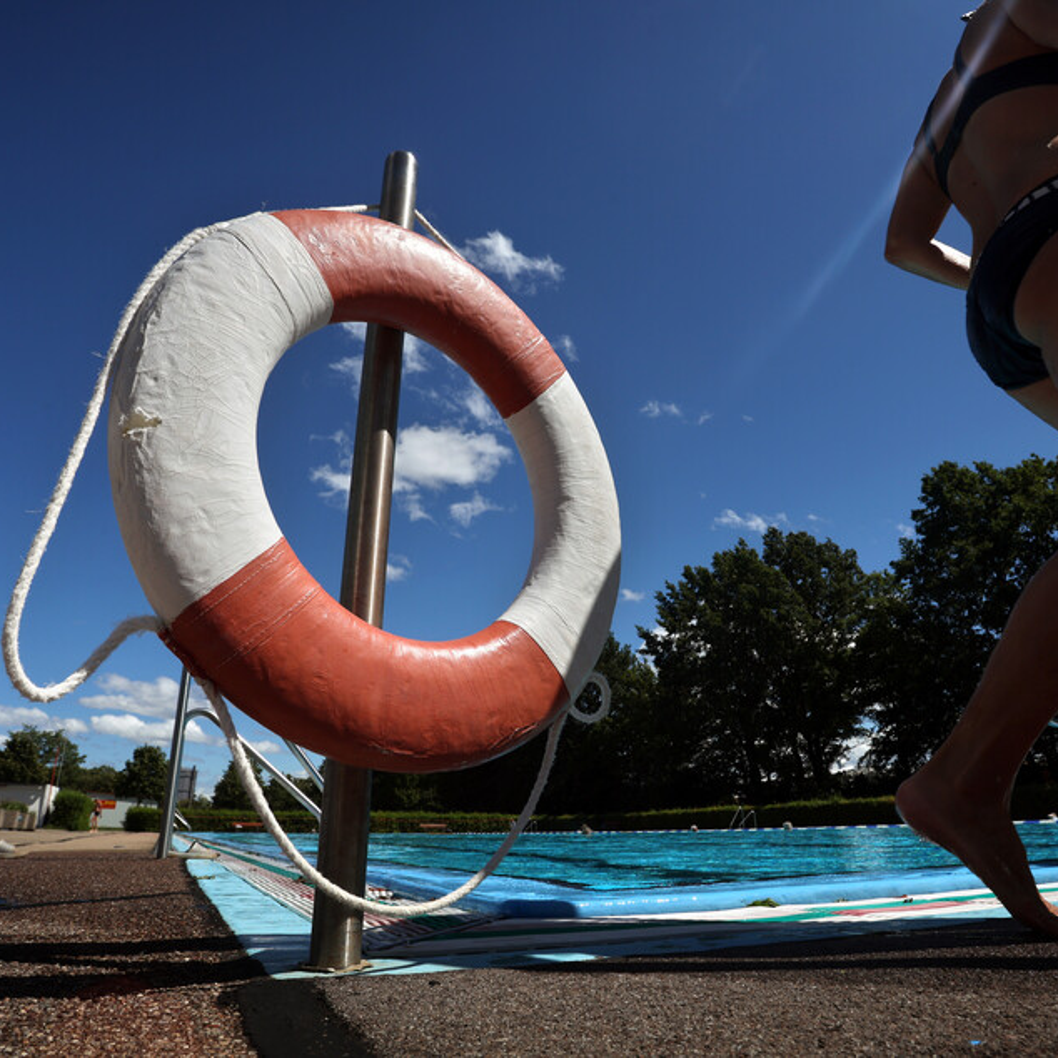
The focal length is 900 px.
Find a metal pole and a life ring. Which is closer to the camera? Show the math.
Metal pole: at (361, 598), depth ≈ 119.5 cm
Life ring: at (249, 551), depth ≈ 104.8 cm
Compare the depths: 104.8 < 119.5
Closer: life ring
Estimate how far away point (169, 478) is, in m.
1.028
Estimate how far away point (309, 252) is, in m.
1.207
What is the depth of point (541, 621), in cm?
123.3
